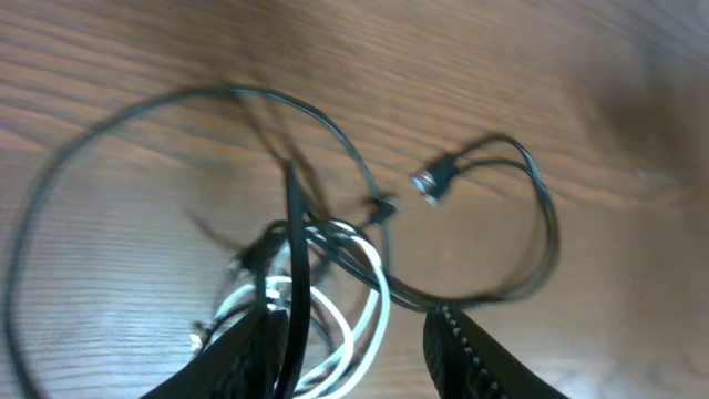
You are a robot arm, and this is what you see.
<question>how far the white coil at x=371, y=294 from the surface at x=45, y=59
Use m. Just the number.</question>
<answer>0.261</answer>
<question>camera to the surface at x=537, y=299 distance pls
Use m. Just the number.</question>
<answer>0.363</answer>
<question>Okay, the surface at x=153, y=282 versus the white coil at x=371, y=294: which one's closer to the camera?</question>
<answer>surface at x=153, y=282</answer>
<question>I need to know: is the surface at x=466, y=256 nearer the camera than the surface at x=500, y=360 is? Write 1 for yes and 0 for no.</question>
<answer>0</answer>
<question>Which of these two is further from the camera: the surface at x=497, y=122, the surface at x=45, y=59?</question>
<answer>surface at x=497, y=122</answer>
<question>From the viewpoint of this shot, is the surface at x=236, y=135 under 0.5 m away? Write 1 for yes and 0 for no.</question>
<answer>1</answer>
